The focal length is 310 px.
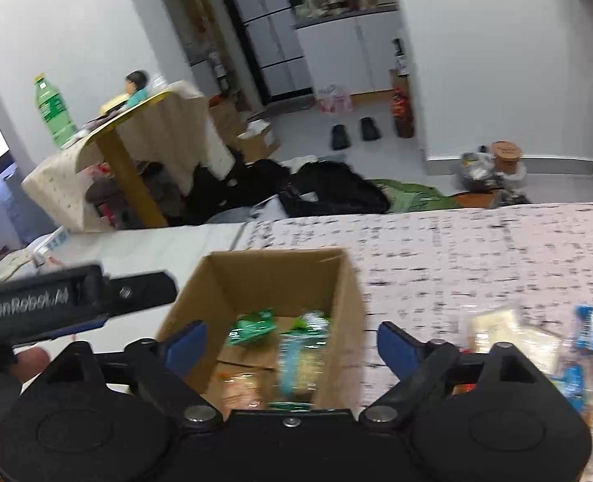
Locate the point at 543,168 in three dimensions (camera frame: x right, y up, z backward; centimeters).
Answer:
(113.5, 34.3, -105.8)

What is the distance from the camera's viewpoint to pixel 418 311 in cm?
30.9

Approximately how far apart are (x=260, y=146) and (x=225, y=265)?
1651 mm

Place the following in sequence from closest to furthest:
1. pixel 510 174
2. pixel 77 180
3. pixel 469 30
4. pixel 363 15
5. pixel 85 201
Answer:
pixel 77 180, pixel 469 30, pixel 510 174, pixel 85 201, pixel 363 15

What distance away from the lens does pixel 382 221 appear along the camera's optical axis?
43.1 centimetres

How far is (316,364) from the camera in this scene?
10.30 inches

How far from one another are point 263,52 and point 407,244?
3.016 m

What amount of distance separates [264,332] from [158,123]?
1034 mm

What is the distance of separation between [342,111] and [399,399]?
2387mm

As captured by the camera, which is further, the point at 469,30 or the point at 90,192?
the point at 90,192

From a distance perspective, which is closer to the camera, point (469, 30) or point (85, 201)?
point (469, 30)

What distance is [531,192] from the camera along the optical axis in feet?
3.361

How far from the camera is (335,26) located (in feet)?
6.348

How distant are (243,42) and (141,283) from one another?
10.656ft

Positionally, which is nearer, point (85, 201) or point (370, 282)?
point (370, 282)

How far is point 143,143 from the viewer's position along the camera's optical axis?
1.100 m

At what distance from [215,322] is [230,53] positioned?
3155 mm

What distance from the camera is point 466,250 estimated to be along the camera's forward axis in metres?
0.346

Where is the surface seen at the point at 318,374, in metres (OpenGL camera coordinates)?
(0.019, -0.117, -0.254)

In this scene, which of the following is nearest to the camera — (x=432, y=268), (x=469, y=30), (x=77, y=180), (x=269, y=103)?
(x=432, y=268)

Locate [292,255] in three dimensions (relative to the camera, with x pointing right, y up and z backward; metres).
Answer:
(-0.004, -0.014, -0.297)

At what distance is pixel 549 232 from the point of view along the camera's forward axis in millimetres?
305

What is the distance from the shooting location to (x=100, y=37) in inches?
44.28
